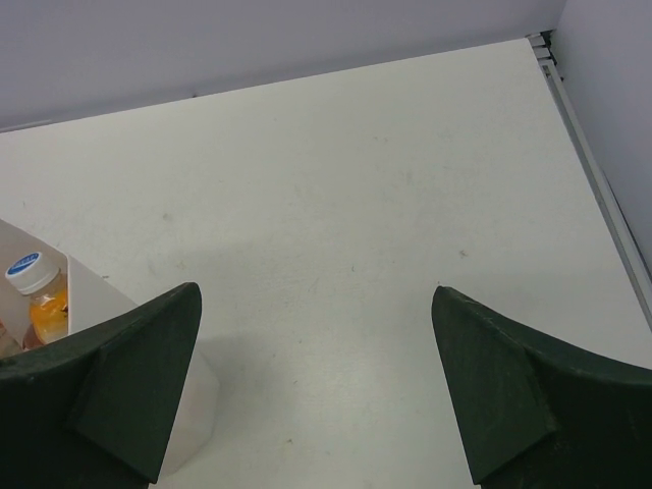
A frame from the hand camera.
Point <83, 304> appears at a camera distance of 27 centimeters.
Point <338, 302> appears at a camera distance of 52 centimeters.
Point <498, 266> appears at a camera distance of 50 centimeters.
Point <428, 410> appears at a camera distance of 44 centimeters.
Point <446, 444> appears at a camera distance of 43 centimeters.
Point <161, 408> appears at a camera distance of 11 centimeters.
